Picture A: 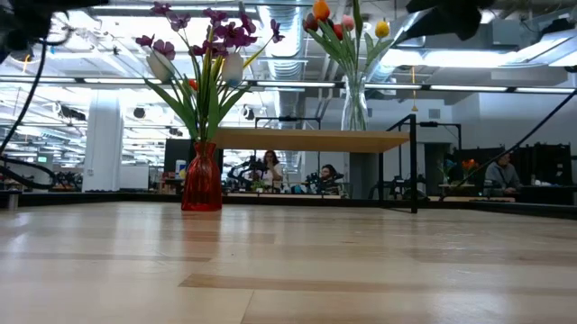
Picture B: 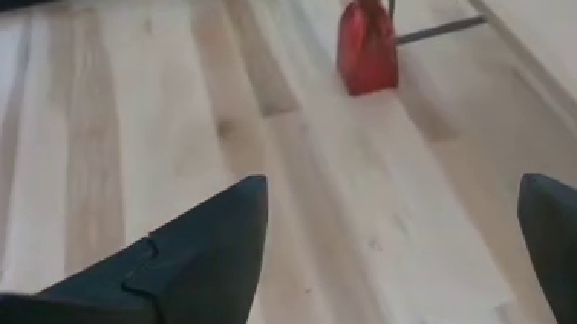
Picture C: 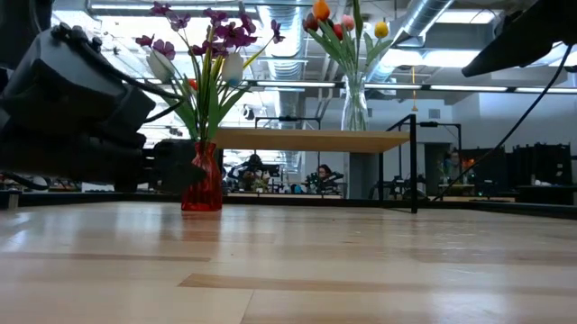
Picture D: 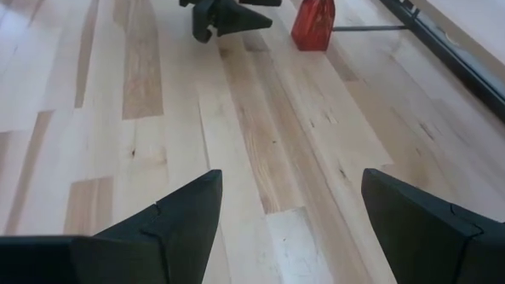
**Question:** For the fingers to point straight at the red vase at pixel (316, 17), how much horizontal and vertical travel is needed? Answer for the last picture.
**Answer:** 6.5 cm right and 7.1 cm up in the gripper's own frame.

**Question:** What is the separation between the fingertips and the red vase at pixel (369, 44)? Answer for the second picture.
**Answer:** Looks like 35.9 cm.

